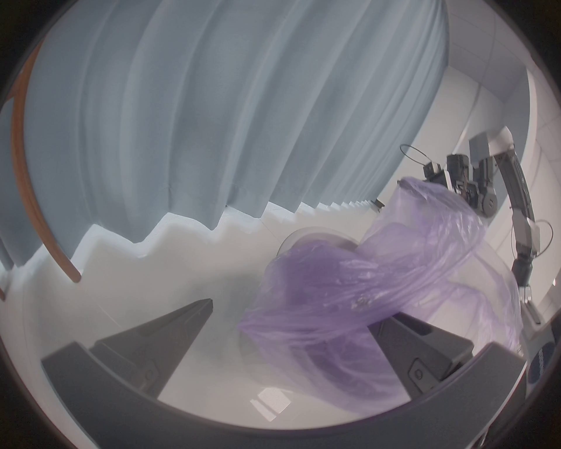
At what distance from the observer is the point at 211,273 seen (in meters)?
0.330

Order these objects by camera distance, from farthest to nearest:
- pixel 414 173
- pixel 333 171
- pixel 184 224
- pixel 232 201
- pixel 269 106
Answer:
pixel 414 173, pixel 333 171, pixel 232 201, pixel 184 224, pixel 269 106

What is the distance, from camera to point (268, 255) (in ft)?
1.483

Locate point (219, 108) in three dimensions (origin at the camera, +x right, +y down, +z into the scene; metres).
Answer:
(-0.119, -0.226, 0.237)

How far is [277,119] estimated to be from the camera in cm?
34.1

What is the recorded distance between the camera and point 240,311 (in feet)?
0.987

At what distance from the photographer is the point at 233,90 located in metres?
0.218

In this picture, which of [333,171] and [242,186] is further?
[333,171]

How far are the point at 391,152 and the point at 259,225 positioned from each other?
1442 millimetres

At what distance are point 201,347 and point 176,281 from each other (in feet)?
0.479

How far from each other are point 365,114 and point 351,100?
0.201 metres

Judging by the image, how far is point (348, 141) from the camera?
607 millimetres

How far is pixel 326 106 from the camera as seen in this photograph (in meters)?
0.426

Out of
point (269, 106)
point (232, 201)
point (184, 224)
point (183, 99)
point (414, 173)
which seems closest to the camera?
point (183, 99)

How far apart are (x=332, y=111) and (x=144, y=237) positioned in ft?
2.218

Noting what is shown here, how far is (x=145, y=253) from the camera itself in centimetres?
27.9

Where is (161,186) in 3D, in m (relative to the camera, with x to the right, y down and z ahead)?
(-0.288, -0.092, 0.301)

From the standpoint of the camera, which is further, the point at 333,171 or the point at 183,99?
the point at 333,171

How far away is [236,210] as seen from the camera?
1.792 ft

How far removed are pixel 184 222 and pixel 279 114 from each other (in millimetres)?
400

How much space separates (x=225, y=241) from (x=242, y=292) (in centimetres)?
16.0

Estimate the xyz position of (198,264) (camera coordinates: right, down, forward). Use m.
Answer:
(-0.197, 0.096, 0.331)
